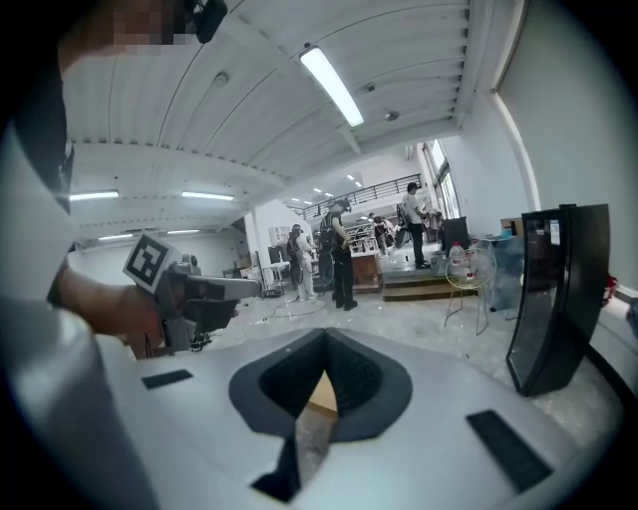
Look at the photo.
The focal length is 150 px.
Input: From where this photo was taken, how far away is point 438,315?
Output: Its depth is about 1.48 m.
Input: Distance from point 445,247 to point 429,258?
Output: ~1.00 m
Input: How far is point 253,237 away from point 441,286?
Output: Roughly 5.33 m.
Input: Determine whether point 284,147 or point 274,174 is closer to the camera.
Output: Point 284,147 sits closer.
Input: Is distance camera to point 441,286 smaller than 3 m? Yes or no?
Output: yes
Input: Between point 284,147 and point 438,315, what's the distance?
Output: Looks like 3.47 m.
